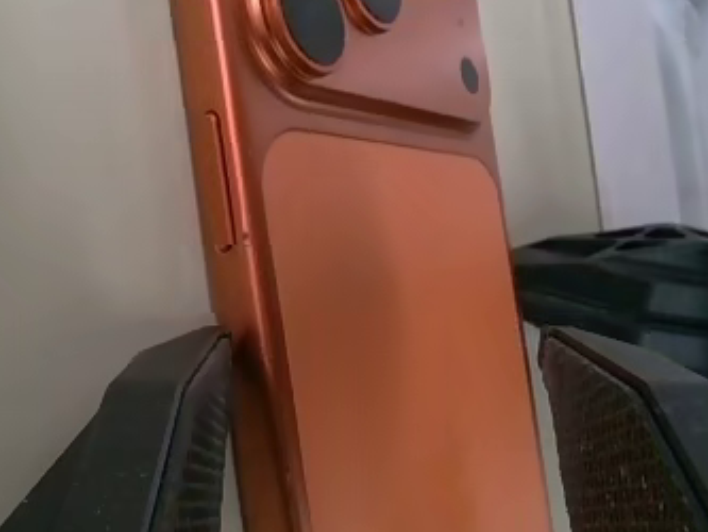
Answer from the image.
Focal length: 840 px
Of the spot at pixel 349,186 and the spot at pixel 145,115, the lower depth value goes to the spot at pixel 145,115.
Comparing how far the spot at pixel 504,316 and the spot at pixel 45,496 are from the camera, the nearer is the spot at pixel 45,496.
Of the spot at pixel 470,15 and the spot at pixel 562,450, the one nearer the lens is the spot at pixel 562,450.
In this image, the depth of the spot at pixel 698,94 is roughly 32.3 cm.
